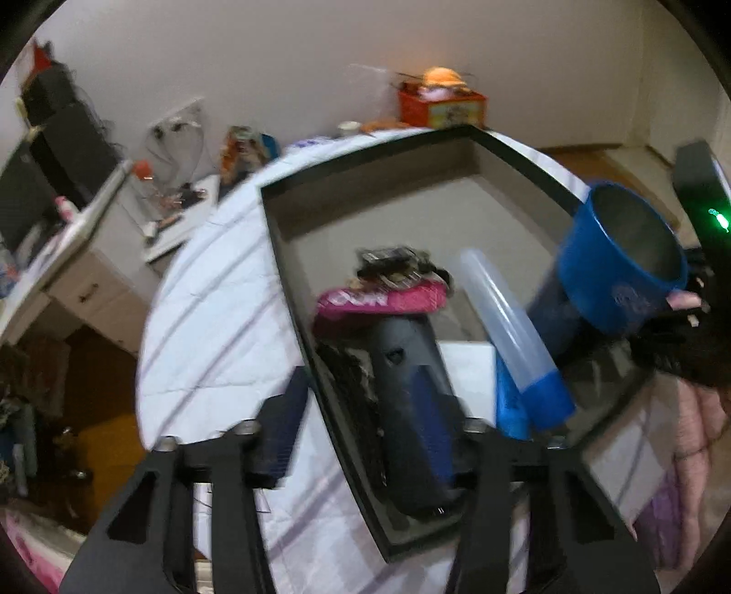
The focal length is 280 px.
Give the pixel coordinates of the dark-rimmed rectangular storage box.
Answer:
(293, 283)

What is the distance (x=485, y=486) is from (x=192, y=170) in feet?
4.26

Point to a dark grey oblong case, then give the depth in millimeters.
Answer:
(402, 389), 144 millimeters

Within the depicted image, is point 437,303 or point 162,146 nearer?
point 437,303

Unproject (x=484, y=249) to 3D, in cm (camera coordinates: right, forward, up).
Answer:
(10.8, 22.2, 4.3)

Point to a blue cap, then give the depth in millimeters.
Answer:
(547, 400), 119 millimeters

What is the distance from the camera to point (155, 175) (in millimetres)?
767

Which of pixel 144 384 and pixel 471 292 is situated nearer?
pixel 471 292

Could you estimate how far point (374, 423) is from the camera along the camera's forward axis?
144 millimetres

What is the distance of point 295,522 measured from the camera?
0.428 ft

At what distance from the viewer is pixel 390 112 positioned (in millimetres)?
1022

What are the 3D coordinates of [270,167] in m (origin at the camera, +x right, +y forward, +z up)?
(-0.128, 0.363, 0.191)

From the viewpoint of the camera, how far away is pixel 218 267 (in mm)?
262

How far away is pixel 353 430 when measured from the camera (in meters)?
0.15

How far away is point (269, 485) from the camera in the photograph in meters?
0.06

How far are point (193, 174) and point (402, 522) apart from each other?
1293 millimetres

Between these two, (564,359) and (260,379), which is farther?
(260,379)

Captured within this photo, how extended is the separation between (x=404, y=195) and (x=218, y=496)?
0.28 m

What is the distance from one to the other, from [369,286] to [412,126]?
1.14m

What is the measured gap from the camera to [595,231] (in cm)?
7.8

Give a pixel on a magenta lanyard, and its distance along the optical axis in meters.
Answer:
(379,302), 0.174 meters

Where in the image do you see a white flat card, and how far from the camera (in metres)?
(466, 370), 0.153 metres
